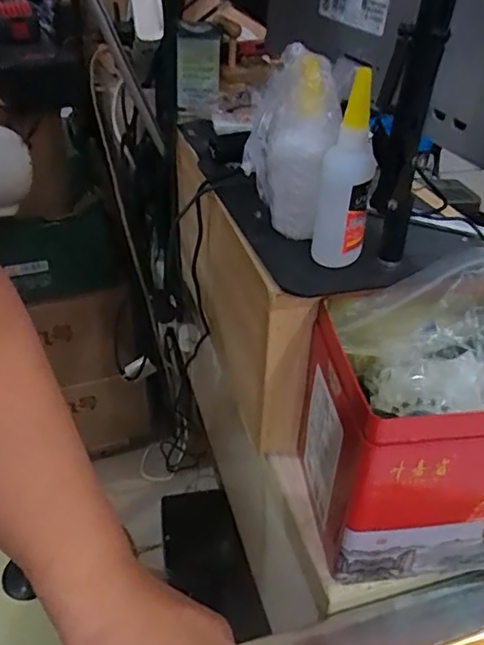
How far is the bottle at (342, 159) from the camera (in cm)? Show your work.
Opposite edges: (363, 67), (334, 268)
Physical size ≈ 15.0 cm
Size in the image = √((363 - 334)² + (268 - 67)²) = 203 px
Focal length ≈ 570 px
Depth = focal length × physical size / size in the image = 570 × 15.0 / 203 = 42.1 cm
